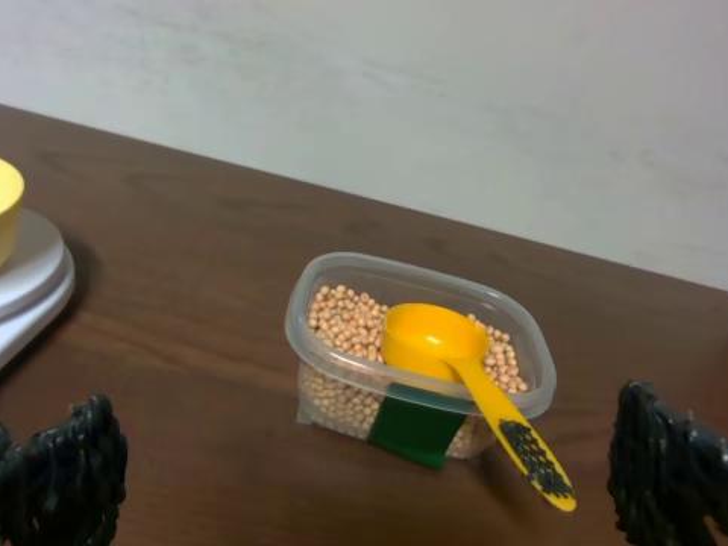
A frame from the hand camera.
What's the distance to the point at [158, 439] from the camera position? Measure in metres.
It's 0.268 metres away.
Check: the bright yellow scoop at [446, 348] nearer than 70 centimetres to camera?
Yes
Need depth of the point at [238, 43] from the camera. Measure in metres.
0.531 metres, roughly.
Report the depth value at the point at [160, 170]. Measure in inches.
21.3 inches, roughly.
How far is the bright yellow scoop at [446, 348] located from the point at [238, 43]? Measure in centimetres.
Roughly 42.3 centimetres.
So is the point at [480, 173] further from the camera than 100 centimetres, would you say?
No
